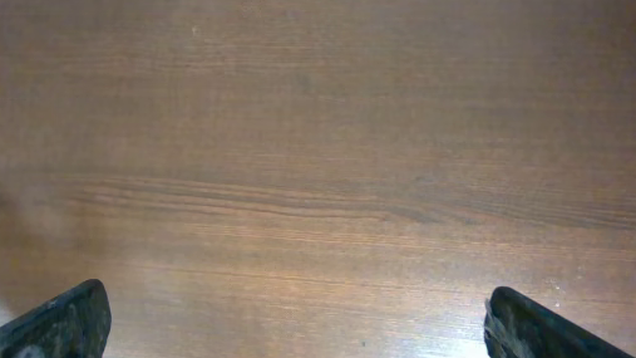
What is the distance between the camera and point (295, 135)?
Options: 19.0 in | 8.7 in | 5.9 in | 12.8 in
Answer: 19.0 in
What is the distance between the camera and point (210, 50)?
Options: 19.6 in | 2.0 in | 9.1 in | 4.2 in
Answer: 19.6 in
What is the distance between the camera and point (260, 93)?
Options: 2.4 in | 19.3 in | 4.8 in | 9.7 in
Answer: 19.3 in
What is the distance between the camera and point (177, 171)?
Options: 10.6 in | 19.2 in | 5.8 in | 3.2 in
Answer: 19.2 in
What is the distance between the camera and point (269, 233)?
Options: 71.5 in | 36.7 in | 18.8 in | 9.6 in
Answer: 18.8 in
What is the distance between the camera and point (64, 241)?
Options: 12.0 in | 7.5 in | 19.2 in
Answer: 19.2 in
